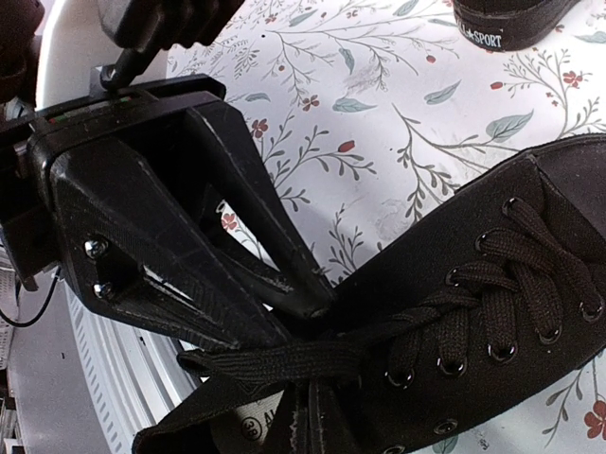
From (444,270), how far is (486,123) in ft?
0.321

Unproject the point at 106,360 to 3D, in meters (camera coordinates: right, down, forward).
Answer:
(-0.187, 0.128, 0.248)

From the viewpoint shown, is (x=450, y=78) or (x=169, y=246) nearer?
(x=169, y=246)

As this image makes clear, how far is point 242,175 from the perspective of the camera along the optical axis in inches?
3.78

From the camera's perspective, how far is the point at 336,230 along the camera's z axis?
0.580 ft

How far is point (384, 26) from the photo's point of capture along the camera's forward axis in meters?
0.213

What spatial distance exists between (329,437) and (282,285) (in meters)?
0.051

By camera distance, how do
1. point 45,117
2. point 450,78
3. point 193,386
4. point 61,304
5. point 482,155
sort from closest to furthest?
point 45,117 → point 482,155 → point 450,78 → point 193,386 → point 61,304

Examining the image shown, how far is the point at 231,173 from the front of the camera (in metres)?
0.096

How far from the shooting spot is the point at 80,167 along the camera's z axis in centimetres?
6.6

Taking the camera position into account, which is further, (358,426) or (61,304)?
(61,304)

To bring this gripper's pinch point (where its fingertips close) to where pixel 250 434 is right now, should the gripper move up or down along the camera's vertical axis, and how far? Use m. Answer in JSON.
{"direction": "down", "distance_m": 0.051}

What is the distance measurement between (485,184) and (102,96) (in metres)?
0.148

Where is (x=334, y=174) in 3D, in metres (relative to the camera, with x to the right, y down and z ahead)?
(0.018, -0.030, 0.190)

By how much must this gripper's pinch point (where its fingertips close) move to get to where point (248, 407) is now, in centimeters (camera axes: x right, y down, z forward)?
(-2.9, 3.7, 4.8)

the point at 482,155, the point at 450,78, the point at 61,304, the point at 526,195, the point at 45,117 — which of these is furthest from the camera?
the point at 61,304

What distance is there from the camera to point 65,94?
9.1 cm

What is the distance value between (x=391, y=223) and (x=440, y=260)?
54 mm

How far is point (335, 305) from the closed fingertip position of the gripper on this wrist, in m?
0.040

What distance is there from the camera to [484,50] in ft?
0.537

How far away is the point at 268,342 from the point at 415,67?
0.189 m

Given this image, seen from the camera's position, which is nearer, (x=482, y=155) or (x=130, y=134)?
(x=130, y=134)

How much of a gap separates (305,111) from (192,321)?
0.567ft

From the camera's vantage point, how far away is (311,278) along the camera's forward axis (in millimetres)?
96

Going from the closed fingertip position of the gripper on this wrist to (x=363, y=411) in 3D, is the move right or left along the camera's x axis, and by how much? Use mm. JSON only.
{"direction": "right", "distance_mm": 17}

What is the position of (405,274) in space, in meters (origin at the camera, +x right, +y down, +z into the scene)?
(0.038, 0.018, 0.116)

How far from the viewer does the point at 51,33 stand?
7.7 cm
